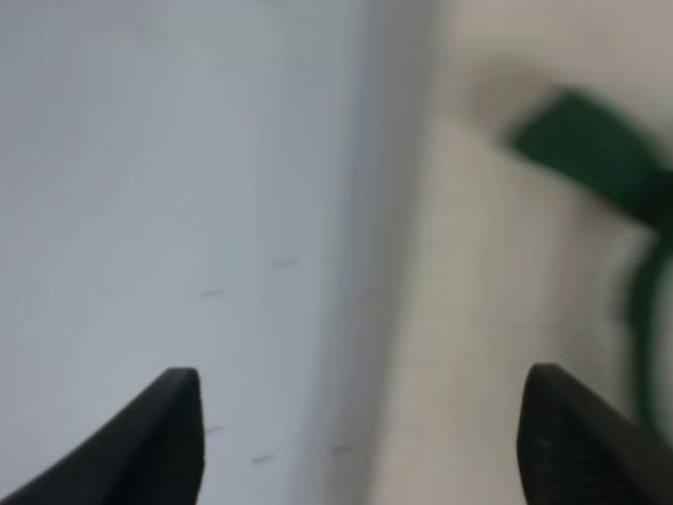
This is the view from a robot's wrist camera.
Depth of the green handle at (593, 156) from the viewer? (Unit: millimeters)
230 millimeters
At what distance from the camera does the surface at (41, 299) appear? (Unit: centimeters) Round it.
26 centimeters
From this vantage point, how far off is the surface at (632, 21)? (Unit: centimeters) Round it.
23 centimeters
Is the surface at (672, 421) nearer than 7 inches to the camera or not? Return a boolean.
false
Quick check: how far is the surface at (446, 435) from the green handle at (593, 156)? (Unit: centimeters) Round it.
12 centimeters
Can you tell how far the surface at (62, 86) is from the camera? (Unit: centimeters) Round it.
24 centimeters
